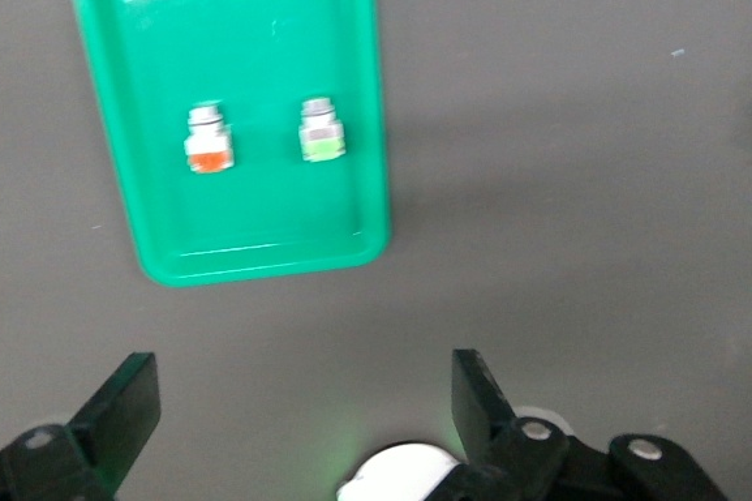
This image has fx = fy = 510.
Query: The green tray at (252, 25) left of the gripper?
Result: Yes
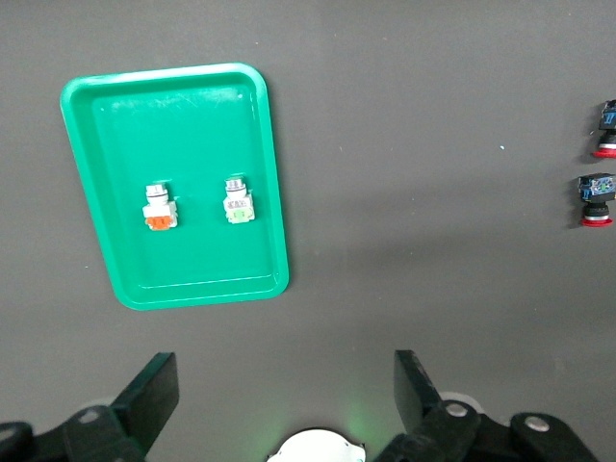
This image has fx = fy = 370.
Query: The green tray at (187, 129) left of the gripper?
Result: Yes
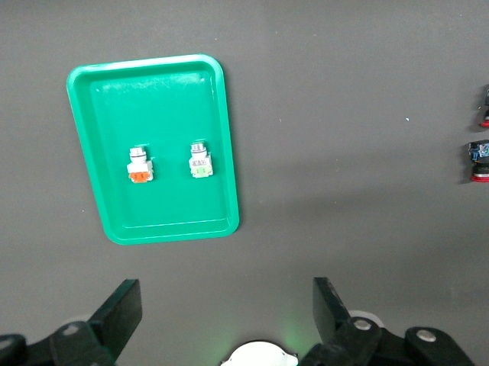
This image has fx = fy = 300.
Query: The green tray at (160, 104) left of the gripper?
Result: Yes
